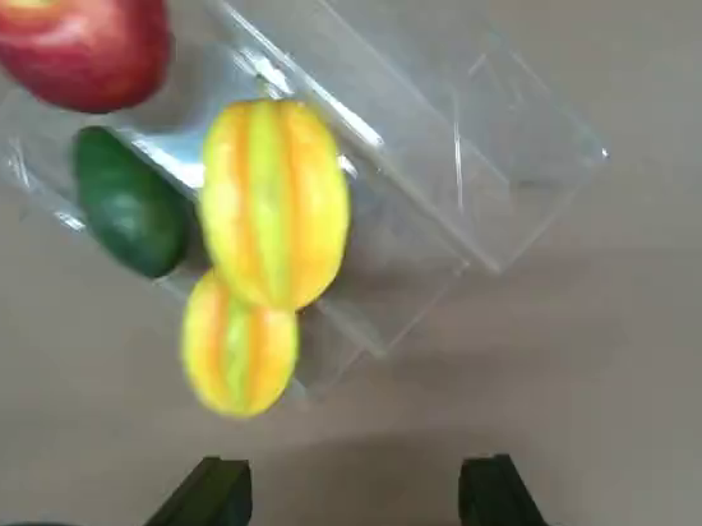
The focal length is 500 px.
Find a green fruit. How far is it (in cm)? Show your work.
Location: (135, 211)
Edges: (93, 233), (156, 171)
Apparent size = sqrt((156 - 93)^2 + (233 - 171)^2) = 88 px
Actual size: about 5.1 cm
Distance = focal length * actual size / apparent size = 500 * 5.1 / 88 = 29.0 cm
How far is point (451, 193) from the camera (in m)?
0.38
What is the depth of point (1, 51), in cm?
19.7
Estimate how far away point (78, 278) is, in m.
0.37
